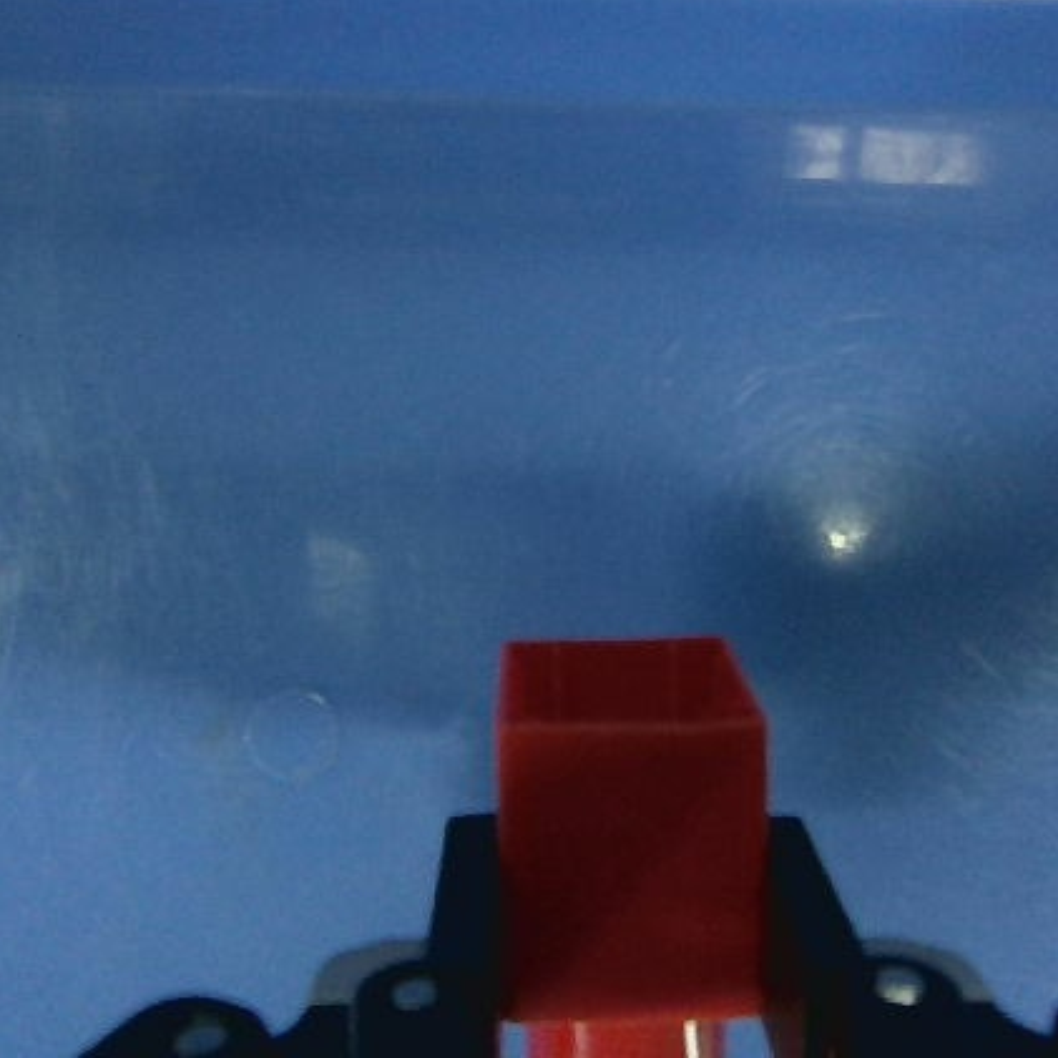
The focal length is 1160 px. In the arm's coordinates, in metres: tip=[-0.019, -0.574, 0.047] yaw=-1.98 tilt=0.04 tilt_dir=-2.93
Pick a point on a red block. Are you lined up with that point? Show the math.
Red block: at (629, 820)
Spot straight below the gripper: (637, 876)
Offset right in the image: about -0.002 m
Offset up in the image: about 0.015 m
Image right, in the arm's axes = (cos(yaw), sin(yaw)) = (cos(-1.98), sin(-1.98)) = (-0.398, -0.917)
Image up, in the arm's axes = (-sin(yaw), cos(yaw)) = (0.917, -0.398)
Move = offset right * image right + offset up * image up = -0.002 * (-0.398, -0.917) + 0.015 * (0.917, -0.398) = (0.015, -0.004) m
Goal = tip + move = (-0.019, -0.574) + (0.015, -0.004) = (-0.004, -0.578) m
Distance to move = sqrt(0.015^2 + (-0.004)^2) = 0.016 m
Lined up (within 0.02 m)? 0.016 < 0.02, so yes
